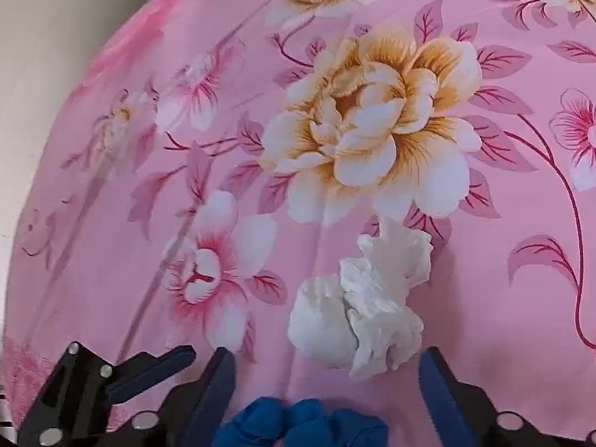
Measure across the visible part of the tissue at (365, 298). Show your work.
Real span ~ 6.9 cm
Opposite edges: (344, 368), (389, 219)
Span in the image = sqrt((389 - 344)**2 + (368 - 219)**2) = 156 px
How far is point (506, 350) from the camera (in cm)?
14.1
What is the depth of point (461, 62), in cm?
17.1
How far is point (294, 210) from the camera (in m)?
0.193
